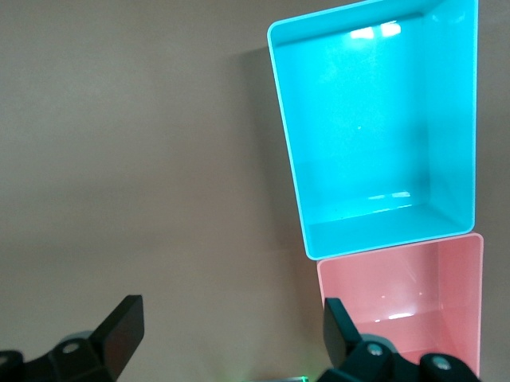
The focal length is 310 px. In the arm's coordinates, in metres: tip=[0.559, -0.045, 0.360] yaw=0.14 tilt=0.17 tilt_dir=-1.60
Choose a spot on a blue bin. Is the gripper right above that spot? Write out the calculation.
Blue bin: at (382, 227)
Going straight down, the gripper lands at: (254, 166)
Gap right in the picture: about 0.206 m
Gap up in the picture: about -0.093 m
Picture right, in the arm's axes = (cos(yaw), sin(yaw)) = (cos(0.14), sin(0.14)) = (0.990, 0.140)
Picture up, in the arm's axes = (-sin(yaw), cos(yaw)) = (-0.140, 0.990)
Move = gap right * picture right + gap up * picture up = 0.206 * (0.990, 0.140) + (-0.093) * (-0.140, 0.990) = (0.217, -0.063) m
Goal = tip + move = (0.559, -0.045) + (0.217, -0.063) = (0.776, -0.108) m
Distance to move = sqrt(0.217^2 + (-0.063)^2) = 0.226 m
Lined up (within 0.02 m)? 0.226 >= 0.02, so no
